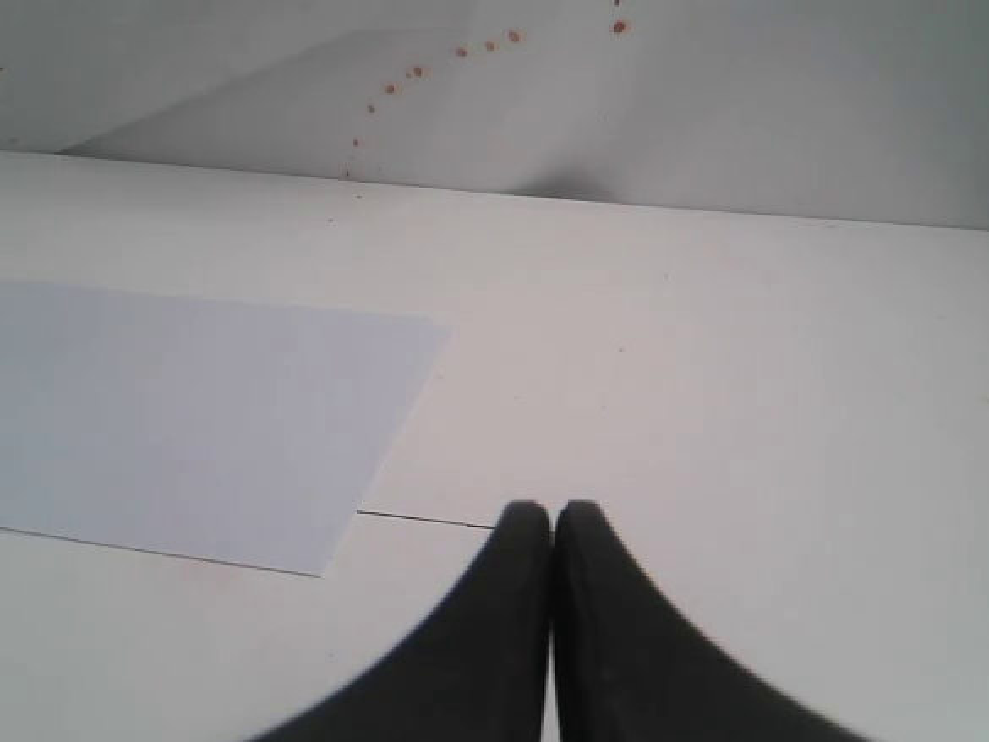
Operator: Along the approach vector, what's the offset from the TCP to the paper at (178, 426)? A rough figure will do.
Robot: About 29cm.
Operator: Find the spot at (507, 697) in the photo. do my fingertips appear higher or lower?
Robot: Higher.
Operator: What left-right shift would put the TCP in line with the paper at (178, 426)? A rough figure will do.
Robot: Left by 18cm.
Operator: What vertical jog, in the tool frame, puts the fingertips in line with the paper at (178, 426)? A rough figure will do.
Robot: Down by 10cm.
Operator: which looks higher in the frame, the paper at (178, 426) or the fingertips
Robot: The paper at (178, 426).
